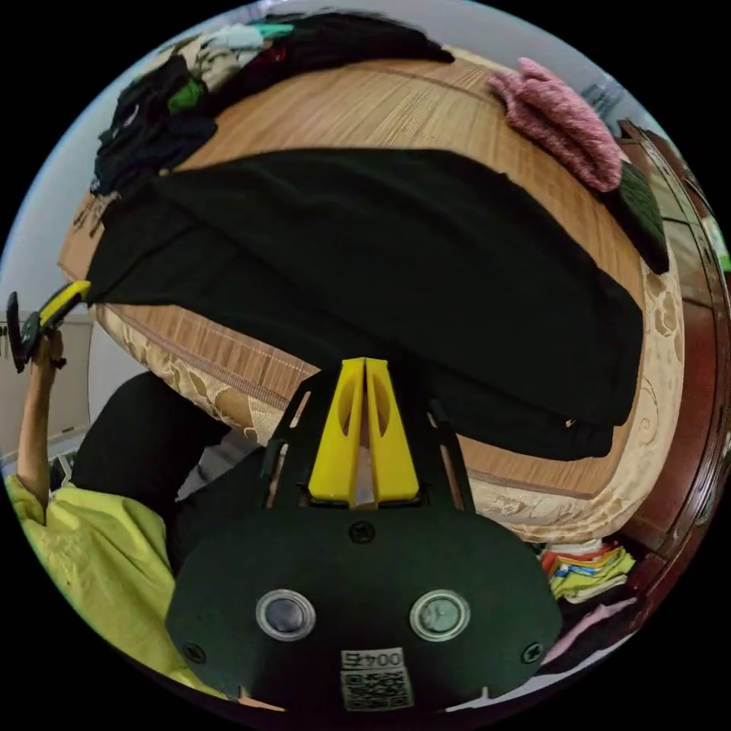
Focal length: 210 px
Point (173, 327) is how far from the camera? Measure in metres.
0.224 m
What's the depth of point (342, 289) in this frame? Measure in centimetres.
21.5 cm
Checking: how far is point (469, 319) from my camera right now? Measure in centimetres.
21.5 cm
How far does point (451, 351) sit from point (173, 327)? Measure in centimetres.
36.7 cm
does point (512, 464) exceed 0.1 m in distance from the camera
Yes
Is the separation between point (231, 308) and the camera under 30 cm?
Yes
